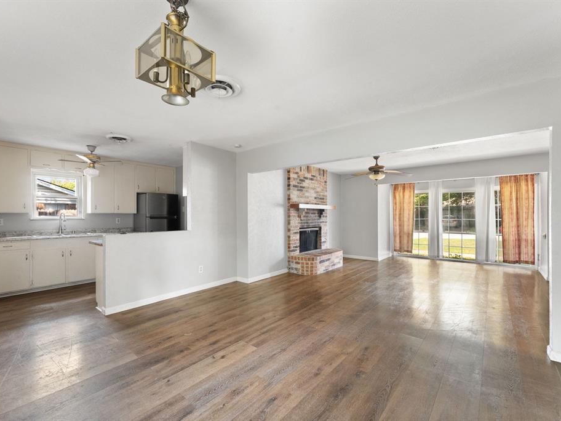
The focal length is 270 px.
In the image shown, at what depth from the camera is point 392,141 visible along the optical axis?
3.22 meters

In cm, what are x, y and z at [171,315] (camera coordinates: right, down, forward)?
(-137, 131, 332)

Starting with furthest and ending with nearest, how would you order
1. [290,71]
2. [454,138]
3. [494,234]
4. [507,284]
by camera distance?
[494,234], [507,284], [454,138], [290,71]

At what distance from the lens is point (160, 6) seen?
1.51 m

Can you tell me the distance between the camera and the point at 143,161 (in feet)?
19.0

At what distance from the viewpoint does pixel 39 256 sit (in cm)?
428

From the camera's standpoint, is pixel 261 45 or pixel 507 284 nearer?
pixel 261 45

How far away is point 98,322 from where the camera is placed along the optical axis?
3099 mm

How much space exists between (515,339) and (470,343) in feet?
1.64

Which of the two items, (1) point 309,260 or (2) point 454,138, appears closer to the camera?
(2) point 454,138

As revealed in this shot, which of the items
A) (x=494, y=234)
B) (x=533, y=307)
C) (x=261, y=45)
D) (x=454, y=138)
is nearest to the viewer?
(x=261, y=45)

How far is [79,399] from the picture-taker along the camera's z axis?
178cm

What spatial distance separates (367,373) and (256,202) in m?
3.54

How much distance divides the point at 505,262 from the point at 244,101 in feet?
23.6

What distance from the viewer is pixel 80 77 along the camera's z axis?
7.33 feet

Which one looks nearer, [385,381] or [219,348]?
[385,381]

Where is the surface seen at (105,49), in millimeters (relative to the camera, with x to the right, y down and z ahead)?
(-1255, -1151, 1874)

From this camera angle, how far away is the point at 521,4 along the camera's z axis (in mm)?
1599

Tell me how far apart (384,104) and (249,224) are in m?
3.01

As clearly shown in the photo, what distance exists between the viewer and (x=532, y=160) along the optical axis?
581cm

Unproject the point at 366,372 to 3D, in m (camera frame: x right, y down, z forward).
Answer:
(0.68, 1.29, 2.19)

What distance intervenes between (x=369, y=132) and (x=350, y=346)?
2437 millimetres

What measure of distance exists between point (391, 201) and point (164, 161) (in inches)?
248
